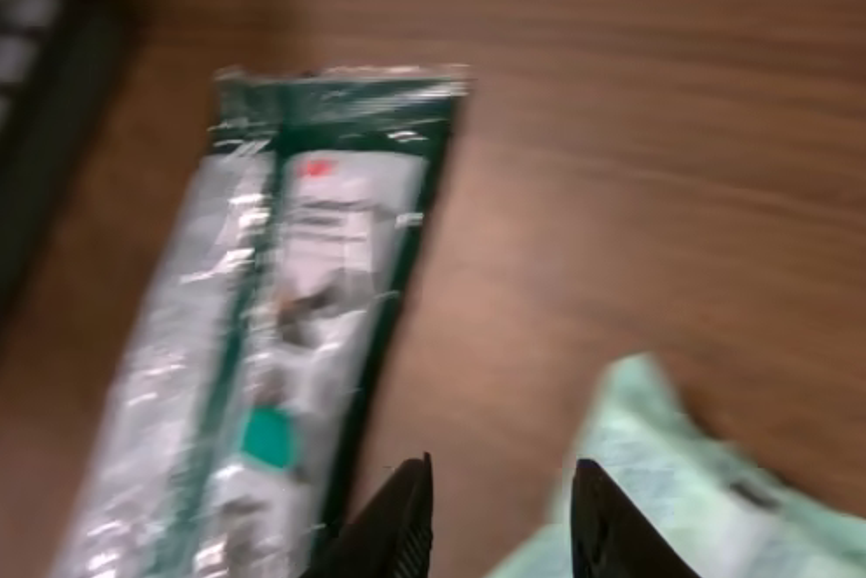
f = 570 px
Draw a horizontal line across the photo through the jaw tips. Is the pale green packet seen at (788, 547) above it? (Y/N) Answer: N
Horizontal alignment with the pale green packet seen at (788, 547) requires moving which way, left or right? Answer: Right
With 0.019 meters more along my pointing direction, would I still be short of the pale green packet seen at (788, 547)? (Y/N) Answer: Y
